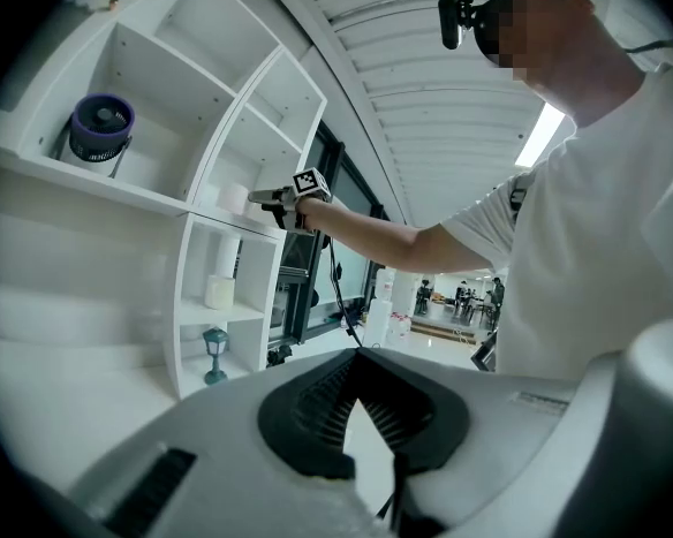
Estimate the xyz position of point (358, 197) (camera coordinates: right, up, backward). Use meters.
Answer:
(0.349, 1.141, -2.629)

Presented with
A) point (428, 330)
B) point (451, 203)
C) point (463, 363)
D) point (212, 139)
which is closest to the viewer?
point (212, 139)

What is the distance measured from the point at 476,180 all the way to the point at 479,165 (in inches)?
14.42

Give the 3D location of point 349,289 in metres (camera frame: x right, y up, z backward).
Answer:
(0.207, -0.328, -2.712)

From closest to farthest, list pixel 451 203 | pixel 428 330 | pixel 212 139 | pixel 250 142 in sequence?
pixel 212 139
pixel 250 142
pixel 451 203
pixel 428 330

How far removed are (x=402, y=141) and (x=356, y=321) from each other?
105.84 inches

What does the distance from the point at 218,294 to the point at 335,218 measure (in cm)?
40.2

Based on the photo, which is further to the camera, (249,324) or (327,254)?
(327,254)

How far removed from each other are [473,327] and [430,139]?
14.655 ft

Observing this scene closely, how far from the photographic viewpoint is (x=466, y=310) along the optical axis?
14.629ft

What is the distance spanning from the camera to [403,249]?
350mm

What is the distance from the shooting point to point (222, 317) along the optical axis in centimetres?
43.3

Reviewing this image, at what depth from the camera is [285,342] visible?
1.559m

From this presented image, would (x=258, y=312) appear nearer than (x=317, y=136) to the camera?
Yes

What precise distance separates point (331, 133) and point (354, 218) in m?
1.852

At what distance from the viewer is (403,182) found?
271.8 cm

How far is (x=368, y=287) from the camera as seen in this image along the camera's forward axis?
318.3cm

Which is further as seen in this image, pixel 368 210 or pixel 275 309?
pixel 368 210

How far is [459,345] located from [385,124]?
14.150 ft

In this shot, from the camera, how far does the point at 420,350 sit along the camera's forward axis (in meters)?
2.682

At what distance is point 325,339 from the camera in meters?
1.990

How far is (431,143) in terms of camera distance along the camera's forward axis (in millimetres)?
1658

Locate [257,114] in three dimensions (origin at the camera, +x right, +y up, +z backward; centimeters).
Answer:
(-23.3, 43.8, -37.8)
